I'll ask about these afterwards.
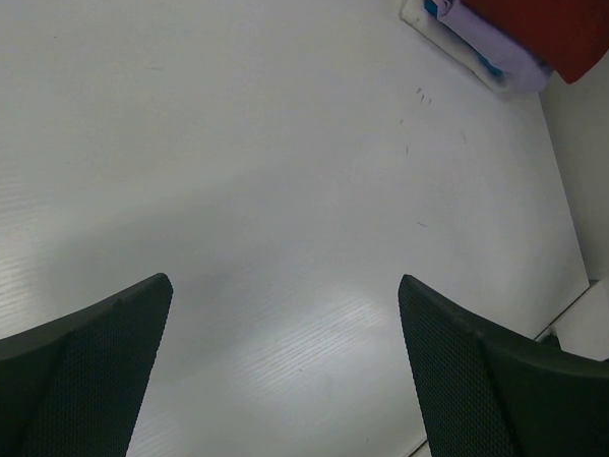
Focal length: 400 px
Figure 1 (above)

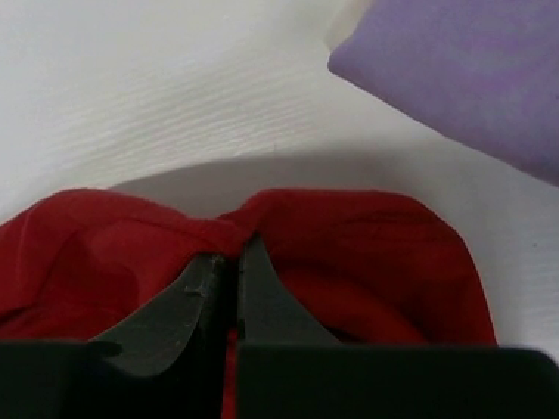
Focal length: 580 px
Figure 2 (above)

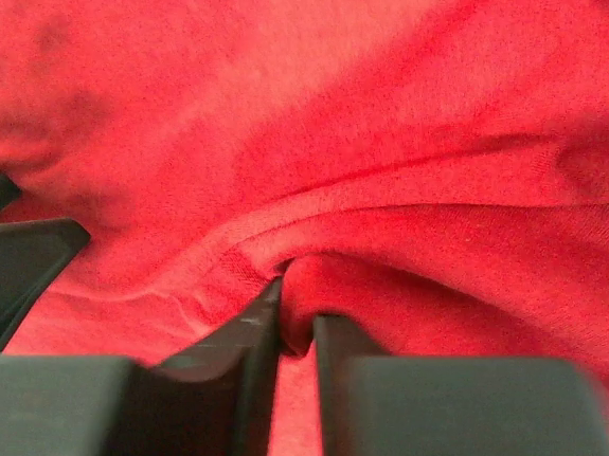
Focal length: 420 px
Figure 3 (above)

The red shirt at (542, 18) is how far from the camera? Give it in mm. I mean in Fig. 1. 482 millimetres
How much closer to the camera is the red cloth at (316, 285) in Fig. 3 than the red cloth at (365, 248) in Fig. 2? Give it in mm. 105 millimetres
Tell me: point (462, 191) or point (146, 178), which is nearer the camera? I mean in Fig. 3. point (462, 191)
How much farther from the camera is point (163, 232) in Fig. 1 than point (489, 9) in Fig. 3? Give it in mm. 233 millimetres
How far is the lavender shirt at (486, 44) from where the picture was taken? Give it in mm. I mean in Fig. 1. 521 millimetres
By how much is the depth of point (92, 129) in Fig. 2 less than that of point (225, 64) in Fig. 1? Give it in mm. 87 millimetres
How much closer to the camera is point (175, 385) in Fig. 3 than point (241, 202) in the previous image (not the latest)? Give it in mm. 242 millimetres
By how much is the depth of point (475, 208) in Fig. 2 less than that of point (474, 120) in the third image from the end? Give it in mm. 334 millimetres
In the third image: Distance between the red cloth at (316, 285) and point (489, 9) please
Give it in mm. 92 millimetres
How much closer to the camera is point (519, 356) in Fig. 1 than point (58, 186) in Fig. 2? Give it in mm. 233 millimetres
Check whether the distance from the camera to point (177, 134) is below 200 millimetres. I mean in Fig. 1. nope
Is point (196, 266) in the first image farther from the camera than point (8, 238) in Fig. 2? yep
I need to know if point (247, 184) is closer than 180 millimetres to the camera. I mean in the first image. nope
